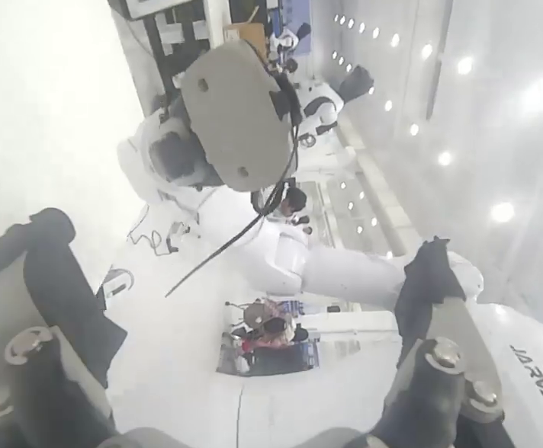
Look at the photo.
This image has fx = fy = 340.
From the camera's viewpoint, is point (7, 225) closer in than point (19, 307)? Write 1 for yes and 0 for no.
0
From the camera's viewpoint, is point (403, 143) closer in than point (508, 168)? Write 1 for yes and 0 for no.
0
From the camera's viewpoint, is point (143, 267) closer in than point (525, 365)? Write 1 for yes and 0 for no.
0
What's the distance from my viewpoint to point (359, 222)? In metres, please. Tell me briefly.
Approximately 5.99m.
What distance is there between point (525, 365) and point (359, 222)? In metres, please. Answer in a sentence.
My estimate is 5.77m.
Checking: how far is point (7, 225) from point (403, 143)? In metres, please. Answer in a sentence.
My estimate is 6.69m.
